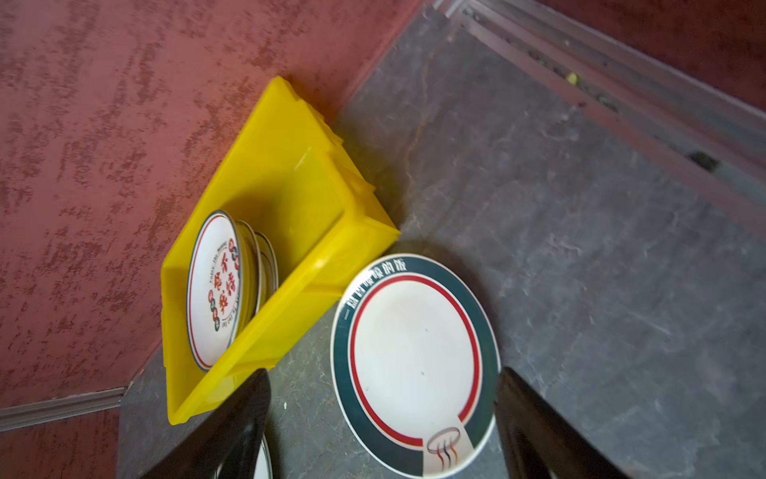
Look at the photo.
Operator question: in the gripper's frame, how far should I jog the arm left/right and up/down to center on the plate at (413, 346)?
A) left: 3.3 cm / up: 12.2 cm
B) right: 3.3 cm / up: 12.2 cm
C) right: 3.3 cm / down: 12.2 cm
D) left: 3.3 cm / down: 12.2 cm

C

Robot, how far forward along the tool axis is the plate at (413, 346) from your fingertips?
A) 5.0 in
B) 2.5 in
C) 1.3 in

A

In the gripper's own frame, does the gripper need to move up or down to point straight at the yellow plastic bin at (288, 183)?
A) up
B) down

B

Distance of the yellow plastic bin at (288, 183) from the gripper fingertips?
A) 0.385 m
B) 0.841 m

A

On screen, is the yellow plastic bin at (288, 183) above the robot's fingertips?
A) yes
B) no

A

